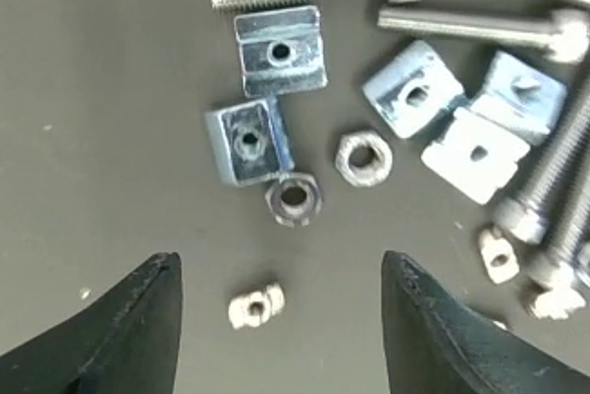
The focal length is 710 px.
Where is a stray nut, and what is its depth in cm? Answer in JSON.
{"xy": [251, 309], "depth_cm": 18.9}
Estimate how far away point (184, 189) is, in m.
0.181
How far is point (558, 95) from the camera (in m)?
0.170
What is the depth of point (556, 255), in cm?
18.2
